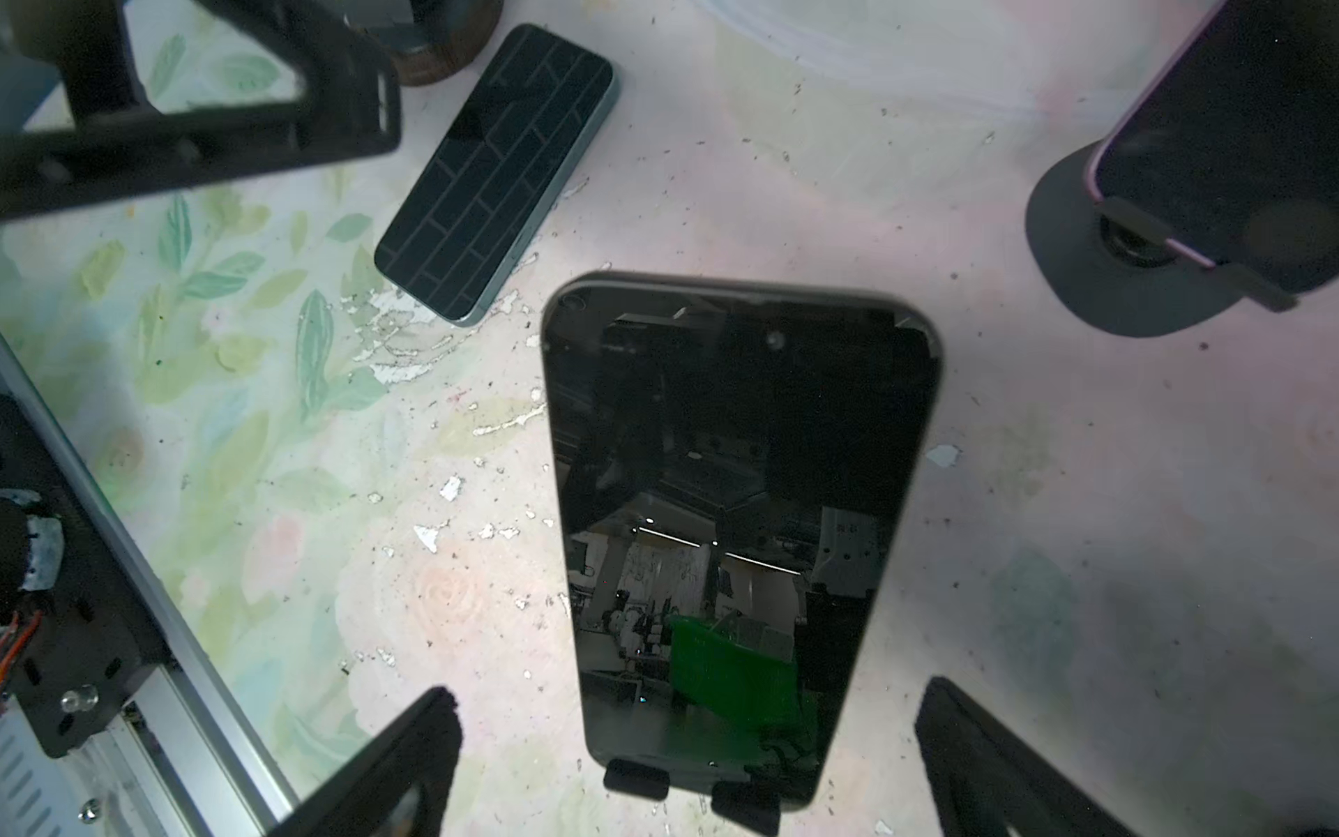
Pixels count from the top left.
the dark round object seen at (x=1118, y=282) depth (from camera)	194 millimetres
